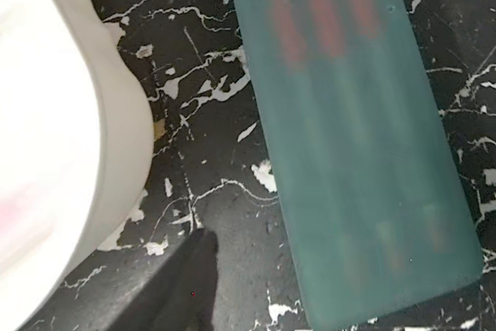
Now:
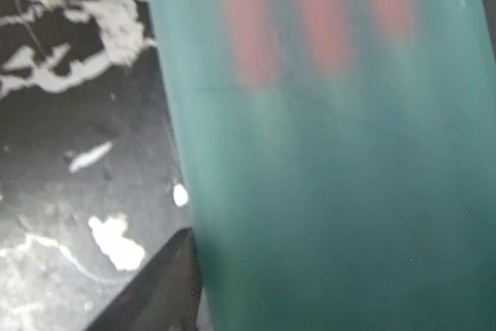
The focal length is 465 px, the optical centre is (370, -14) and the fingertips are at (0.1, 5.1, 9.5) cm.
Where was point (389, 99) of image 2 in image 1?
[366, 63]
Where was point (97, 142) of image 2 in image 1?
[249, 123]
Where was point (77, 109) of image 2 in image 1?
[236, 108]
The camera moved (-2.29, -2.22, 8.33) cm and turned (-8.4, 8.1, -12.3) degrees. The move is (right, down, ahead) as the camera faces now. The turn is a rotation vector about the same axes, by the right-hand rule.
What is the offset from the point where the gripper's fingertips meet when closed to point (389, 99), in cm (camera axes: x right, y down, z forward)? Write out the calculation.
In image 1: (366, 63)
Lens distortion: small
Without the rotation = (366, 63) rotated by (8.4, -8.1, 12.3) degrees = (291, -15)
Parallax in y = -15 - 99 = -114 px
Pixels from centre = -15 - (-14) = -1 px
Depth = (focal length * move down - pixels from centre * move ahead) / parallax = (465 * (-2.22) - (-1) * 8.33) / (-114) = (-1032.3 - (-8.33)) / (-114) = -1023.97 / (-114) = 9.0 cm
Right of the camera: about 0.4 cm
Down from the camera: about 2.0 cm
From the fingertips = (right, down, depth) - fingertips = (0.4, 2.0, 9.0) - (0.1, 5.1, 9.5) = (0.3, -3.1, -0.5) cm
If I closed now, would that point be between the fingertips? no
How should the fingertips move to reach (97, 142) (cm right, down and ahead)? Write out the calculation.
In image 1: (249, 123)
Lens distortion: small
Without the rotation = (249, 123) rotated by (8.4, -8.1, 12.3) degrees = (160, 21)
Parallax in y = 21 - 142 = -121 px
Pixels from centre = 21 - (-14) = 35 px
Depth = (focal length * move down - pixels from centre * move ahead) / parallax = (465 * (-2.22) - 35 * 8.33) / (-121) = (-1032.3 - 291.55) / (-121) = -1323.85 / (-121) = 10.9 cm
Right of the camera: about -6.4 cm
Down from the camera: about 3.4 cm
From the fingertips = (right, down, depth) - fingertips = (-6.4, 3.4, 10.9) - (0.1, 5.1, 9.5) = (-6.5, -1.7, 1.4) cm
If I closed now, would that point be between the fingertips? no
